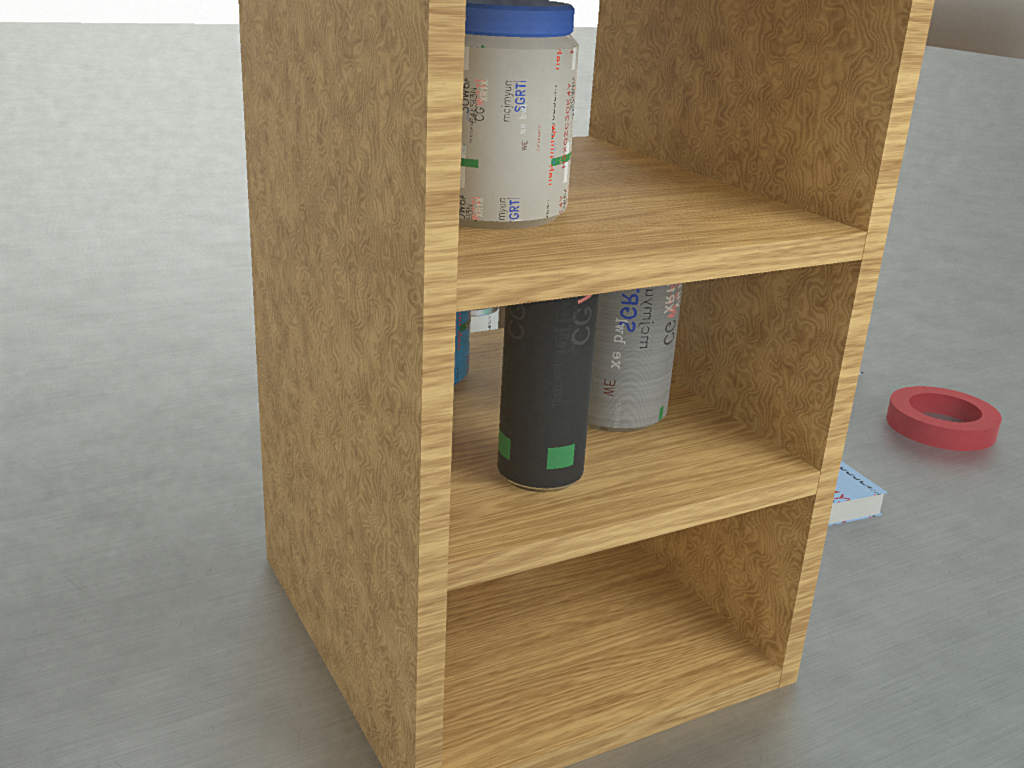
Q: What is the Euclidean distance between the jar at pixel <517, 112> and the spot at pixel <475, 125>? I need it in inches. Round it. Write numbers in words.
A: one inch
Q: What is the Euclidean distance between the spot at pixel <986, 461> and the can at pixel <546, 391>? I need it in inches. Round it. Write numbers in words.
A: twenty-seven inches
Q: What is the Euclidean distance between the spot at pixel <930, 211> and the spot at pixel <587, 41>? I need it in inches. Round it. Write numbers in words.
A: one hundred thirty-three inches
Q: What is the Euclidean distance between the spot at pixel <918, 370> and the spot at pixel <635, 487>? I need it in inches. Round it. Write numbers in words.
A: thirty-two inches
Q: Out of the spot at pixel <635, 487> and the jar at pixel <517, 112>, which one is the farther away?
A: the spot at pixel <635, 487>
